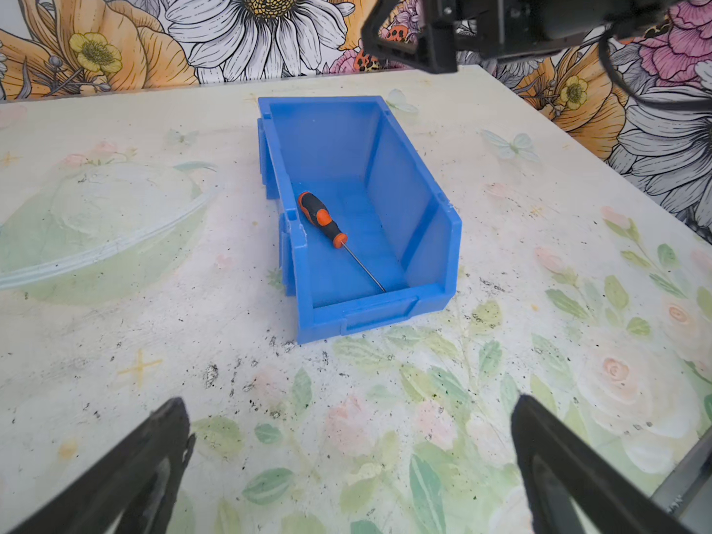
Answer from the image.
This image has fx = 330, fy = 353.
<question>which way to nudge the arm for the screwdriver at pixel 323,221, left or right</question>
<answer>Left, judging by the image.</answer>
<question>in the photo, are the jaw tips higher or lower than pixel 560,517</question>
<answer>In the photo, the jaw tips appear higher than pixel 560,517.</answer>
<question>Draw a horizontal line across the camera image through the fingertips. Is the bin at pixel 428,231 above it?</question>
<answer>Yes.</answer>
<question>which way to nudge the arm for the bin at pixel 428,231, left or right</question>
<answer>Right, judging by the image.</answer>
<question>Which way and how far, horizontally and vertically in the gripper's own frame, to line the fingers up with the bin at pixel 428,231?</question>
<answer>It's 79 millimetres right and 62 millimetres down in the gripper's frame.</answer>
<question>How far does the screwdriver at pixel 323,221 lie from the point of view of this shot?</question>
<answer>It's 401 millimetres away.</answer>
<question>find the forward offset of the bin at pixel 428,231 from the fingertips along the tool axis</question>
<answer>It's 235 millimetres.</answer>
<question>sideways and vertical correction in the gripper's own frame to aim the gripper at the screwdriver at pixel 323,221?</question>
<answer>Shift 32 millimetres left and 82 millimetres down.</answer>
